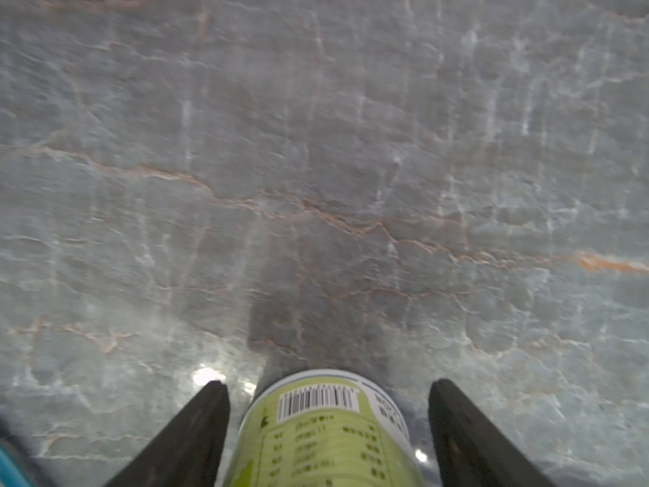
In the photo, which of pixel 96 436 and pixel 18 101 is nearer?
pixel 18 101

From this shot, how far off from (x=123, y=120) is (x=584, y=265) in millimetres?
185

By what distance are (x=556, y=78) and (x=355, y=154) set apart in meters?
0.08

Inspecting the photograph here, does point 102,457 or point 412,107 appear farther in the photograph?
point 102,457

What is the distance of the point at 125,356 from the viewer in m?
0.11

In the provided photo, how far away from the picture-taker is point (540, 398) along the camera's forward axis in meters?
0.12

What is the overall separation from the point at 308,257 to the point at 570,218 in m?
0.10

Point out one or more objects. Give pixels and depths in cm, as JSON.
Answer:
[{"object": "grey marbled tabletop", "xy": [309, 169], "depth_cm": 10.3}, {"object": "green label", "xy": [325, 438], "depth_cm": 7.9}]

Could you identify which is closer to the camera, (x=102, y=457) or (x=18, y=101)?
(x=18, y=101)

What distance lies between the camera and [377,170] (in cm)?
10.3

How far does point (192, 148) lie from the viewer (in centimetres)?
10.1

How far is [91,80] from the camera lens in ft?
0.32

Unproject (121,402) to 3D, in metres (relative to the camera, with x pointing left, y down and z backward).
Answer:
(0.086, 0.063, -0.117)

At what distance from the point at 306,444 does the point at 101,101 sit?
12.9 centimetres

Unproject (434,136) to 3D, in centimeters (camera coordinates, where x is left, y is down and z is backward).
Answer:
(-4.1, -3.7, -10.1)

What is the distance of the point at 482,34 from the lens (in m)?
0.10

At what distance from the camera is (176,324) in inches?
4.38

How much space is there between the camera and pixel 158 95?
0.321 ft
